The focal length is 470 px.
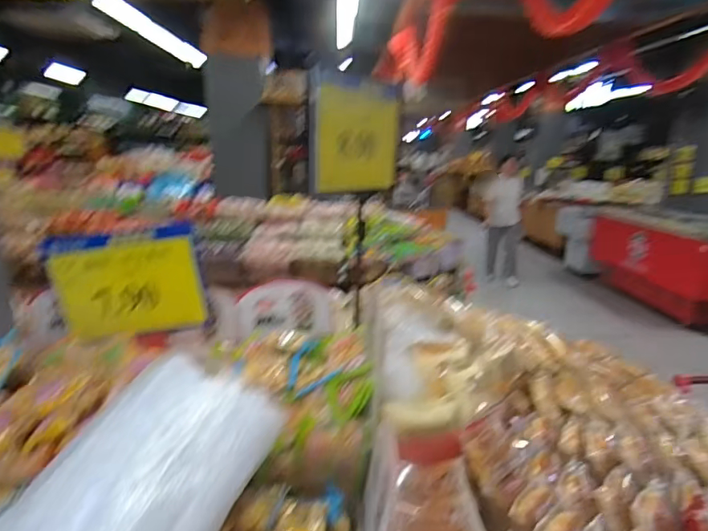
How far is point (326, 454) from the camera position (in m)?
0.704

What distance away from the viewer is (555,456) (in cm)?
82.6

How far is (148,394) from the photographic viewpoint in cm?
60.5

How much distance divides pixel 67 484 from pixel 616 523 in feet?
2.459

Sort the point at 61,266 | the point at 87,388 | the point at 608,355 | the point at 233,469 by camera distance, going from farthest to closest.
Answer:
the point at 608,355, the point at 61,266, the point at 87,388, the point at 233,469

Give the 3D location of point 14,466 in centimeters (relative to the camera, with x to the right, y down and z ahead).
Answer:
(-50.6, 30.4, 71.8)

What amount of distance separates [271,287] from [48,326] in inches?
17.39

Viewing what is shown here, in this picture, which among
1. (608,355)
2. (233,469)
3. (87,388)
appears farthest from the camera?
(608,355)

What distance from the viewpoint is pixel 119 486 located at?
50.8cm

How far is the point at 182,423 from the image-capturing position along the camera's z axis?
1.878ft

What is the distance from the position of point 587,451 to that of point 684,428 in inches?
11.85

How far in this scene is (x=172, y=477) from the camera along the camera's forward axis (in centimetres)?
52.5

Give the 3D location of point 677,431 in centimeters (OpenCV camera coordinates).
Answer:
(70.7, 36.2, 96.2)

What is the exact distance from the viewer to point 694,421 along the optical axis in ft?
3.320

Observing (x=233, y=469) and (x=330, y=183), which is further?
(x=330, y=183)

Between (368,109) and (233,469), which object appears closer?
(233,469)

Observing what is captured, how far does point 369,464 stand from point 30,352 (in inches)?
25.52

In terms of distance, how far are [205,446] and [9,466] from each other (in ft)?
1.250

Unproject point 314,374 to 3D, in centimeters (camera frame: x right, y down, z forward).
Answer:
(-6.6, 19.0, 80.6)

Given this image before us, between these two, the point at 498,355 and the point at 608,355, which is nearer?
the point at 498,355

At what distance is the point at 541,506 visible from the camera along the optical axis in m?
0.691

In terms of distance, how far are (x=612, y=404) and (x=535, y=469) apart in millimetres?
331

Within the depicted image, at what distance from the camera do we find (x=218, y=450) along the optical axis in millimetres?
566
